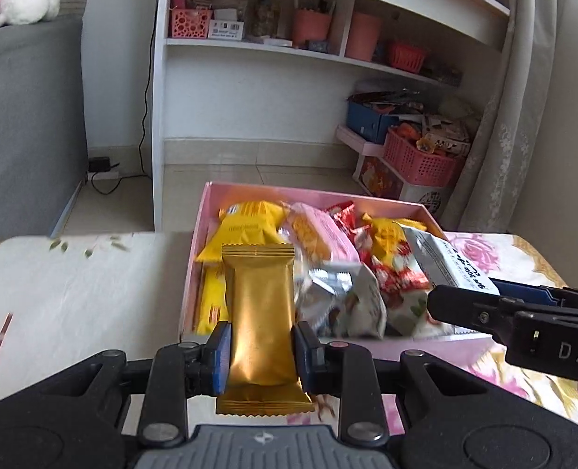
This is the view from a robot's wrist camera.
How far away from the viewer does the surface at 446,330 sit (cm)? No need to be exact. around 23cm
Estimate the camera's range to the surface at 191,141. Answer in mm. around 1086mm
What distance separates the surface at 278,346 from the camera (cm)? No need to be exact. around 13cm
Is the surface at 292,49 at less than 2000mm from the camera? yes
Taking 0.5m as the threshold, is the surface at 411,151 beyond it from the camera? yes
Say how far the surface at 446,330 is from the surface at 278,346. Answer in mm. around 156mm
